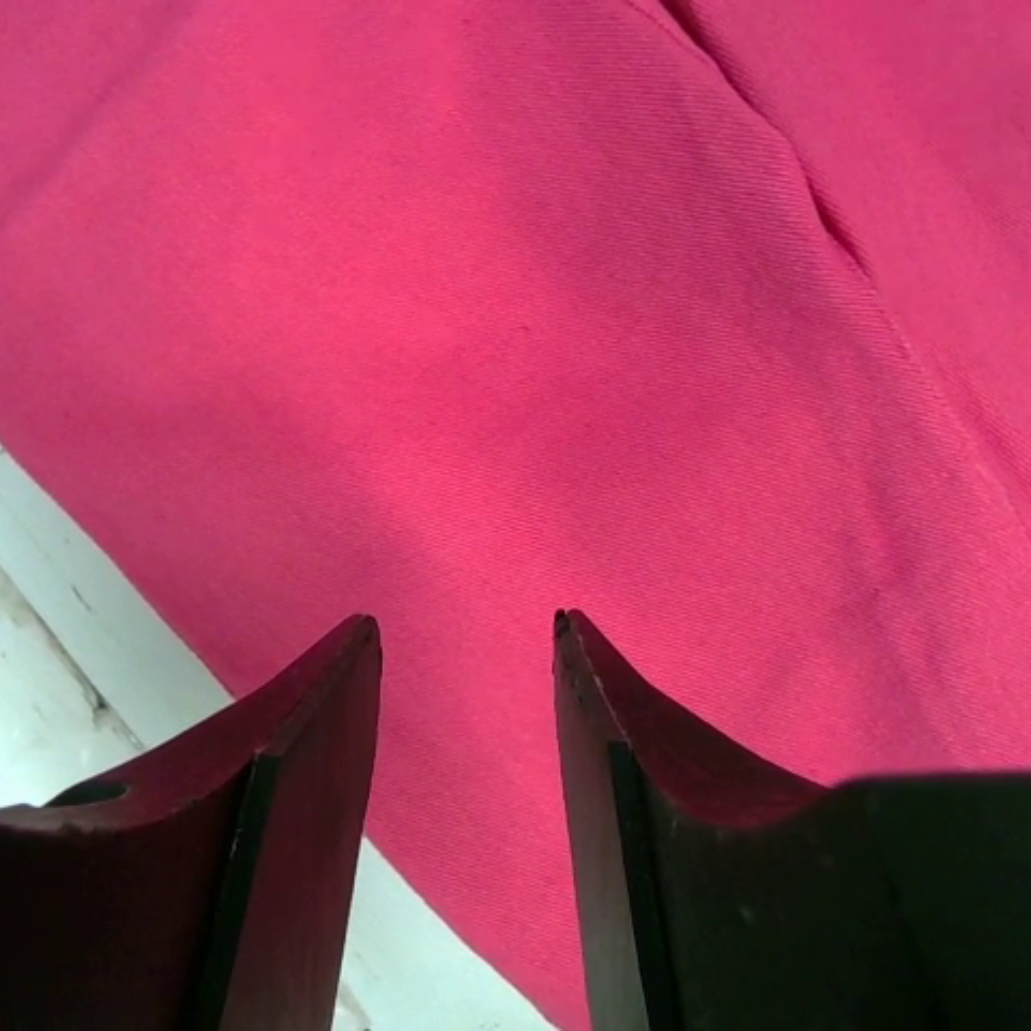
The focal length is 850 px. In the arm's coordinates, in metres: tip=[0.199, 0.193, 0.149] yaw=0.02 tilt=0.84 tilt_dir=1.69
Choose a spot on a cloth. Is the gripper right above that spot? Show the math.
Cloth: pixel (733, 327)
Going straight down, the gripper lands at: (521, 571)
Offset right in the image ≈ 0.063 m
Offset up in the image ≈ 0.072 m
Image right, in the arm's axes = (cos(yaw), sin(yaw)) = (cos(0.02), sin(0.02)) = (1.000, 0.020)
Image up, in the arm's axes = (-sin(yaw), cos(yaw)) = (-0.020, 1.000)
Move = offset right * image right + offset up * image up = 0.063 * (1.000, 0.020) + 0.072 * (-0.020, 1.000) = (0.062, 0.073) m
Target = tip + move = (0.199, 0.193) + (0.062, 0.073) = (0.261, 0.266) m
Length of the move = sqrt(0.062^2 + 0.073^2) = 0.096 m
Lined up (within 0.02 m)? 0.096 >= 0.02, so no
